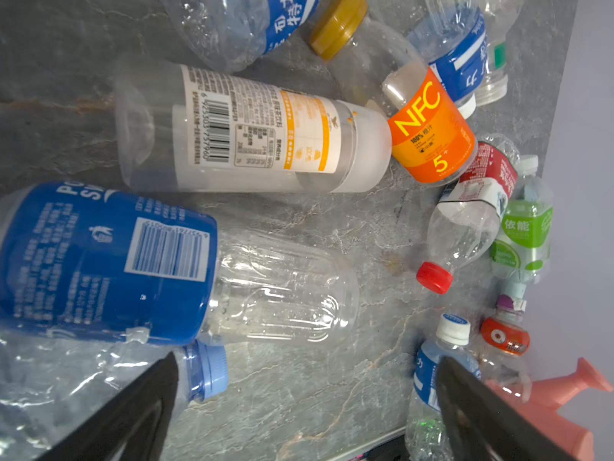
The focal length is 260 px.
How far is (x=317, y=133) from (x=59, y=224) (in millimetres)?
119

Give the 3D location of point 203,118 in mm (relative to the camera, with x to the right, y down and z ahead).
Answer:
(-46, -46, 112)

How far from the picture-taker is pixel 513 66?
14.28 inches

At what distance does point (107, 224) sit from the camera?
98 millimetres

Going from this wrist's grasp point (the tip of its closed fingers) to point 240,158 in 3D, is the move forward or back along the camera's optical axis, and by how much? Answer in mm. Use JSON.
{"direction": "forward", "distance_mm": 30}

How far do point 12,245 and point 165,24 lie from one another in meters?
0.133

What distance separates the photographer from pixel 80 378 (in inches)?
5.84

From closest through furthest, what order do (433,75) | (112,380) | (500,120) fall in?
(112,380)
(433,75)
(500,120)

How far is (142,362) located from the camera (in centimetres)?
16.4

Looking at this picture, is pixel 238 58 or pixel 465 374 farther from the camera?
pixel 238 58

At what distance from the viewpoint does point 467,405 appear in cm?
7.8

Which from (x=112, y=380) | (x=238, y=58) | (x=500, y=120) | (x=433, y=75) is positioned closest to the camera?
(x=238, y=58)

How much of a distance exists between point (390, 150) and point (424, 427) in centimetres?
32.9

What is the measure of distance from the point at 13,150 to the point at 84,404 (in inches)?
5.38

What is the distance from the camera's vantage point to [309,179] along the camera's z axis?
0.515 feet

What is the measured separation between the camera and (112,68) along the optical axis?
0.448 feet

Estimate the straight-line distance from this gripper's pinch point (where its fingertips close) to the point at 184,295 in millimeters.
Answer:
56

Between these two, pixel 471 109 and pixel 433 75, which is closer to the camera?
pixel 433 75

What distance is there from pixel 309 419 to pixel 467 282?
0.903 ft

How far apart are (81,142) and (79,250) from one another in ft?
0.250

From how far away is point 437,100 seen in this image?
19.1 cm

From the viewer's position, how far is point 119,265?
0.319 ft

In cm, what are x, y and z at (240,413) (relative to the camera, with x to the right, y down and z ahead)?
(-5.4, 13.7, 20.8)

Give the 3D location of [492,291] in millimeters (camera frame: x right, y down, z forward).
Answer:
(294, 90, 423)

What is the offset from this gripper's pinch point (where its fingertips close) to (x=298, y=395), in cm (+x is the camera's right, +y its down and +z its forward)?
(-0.4, 9.1, 14.3)

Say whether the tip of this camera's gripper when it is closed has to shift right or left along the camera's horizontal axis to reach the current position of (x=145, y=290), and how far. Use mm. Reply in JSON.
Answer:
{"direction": "left", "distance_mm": 61}

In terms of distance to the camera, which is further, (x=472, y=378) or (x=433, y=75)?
(x=433, y=75)
